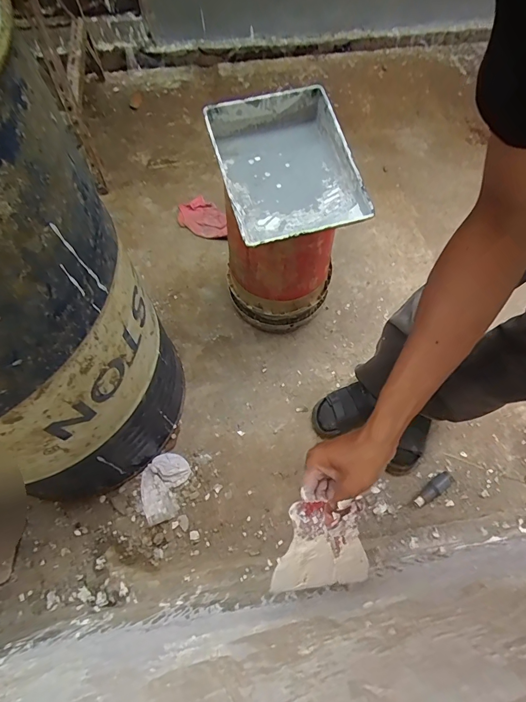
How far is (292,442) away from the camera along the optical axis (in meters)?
1.096

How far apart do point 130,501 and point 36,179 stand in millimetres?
867

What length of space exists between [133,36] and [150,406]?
2111mm

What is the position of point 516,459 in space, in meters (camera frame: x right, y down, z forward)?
(0.728, 0.312, 1.104)

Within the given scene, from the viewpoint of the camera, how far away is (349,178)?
0.858 meters

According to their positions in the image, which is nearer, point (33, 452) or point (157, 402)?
point (33, 452)

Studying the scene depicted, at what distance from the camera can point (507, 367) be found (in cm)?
67.5

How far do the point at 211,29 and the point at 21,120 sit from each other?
2313 mm

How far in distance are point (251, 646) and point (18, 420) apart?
41.3 cm

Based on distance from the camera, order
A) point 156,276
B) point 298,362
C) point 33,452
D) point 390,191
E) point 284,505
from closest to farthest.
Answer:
1. point 33,452
2. point 284,505
3. point 298,362
4. point 156,276
5. point 390,191

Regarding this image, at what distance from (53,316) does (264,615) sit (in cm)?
49.1

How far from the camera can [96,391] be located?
64.3 cm

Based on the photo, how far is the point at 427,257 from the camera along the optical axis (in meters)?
1.411

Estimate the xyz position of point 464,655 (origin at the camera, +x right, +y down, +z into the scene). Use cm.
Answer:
(16.3, 24.7, 31.1)

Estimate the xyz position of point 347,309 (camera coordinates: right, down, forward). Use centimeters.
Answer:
(28.8, -14.1, 130.3)

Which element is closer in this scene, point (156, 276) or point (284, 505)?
point (284, 505)

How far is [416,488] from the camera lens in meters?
1.062

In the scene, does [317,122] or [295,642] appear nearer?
[295,642]

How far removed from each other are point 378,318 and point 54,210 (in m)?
1.077

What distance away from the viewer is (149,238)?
4.705 feet

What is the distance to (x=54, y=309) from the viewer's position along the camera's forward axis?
1.551 ft

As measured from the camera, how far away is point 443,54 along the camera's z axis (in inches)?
82.62

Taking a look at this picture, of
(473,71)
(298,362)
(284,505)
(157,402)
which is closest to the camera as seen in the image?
(157,402)
